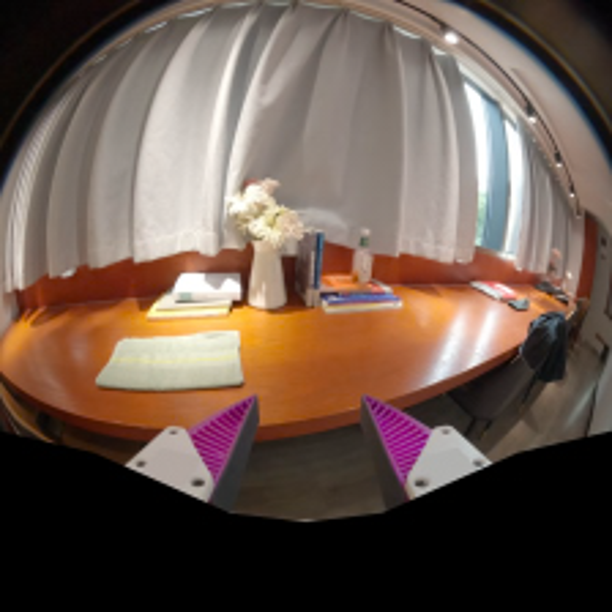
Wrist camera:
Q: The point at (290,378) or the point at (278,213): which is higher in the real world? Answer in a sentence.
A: It's the point at (278,213).
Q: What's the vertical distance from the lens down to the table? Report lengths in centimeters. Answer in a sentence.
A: The camera is at 32.7 centimeters.
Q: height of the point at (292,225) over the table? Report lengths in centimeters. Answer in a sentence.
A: Its height is 26.3 centimeters.
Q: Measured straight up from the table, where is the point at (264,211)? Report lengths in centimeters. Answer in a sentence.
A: It's 30.1 centimeters up.
